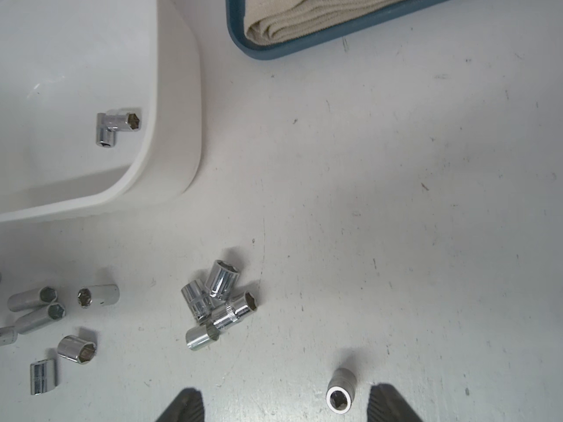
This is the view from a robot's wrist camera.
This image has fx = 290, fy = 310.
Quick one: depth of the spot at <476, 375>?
16cm
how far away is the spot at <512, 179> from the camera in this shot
16cm
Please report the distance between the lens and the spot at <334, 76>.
20cm
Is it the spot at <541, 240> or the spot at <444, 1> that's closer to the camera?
the spot at <541, 240>
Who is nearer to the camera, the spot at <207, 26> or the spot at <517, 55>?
the spot at <517, 55>
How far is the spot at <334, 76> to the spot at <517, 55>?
10cm
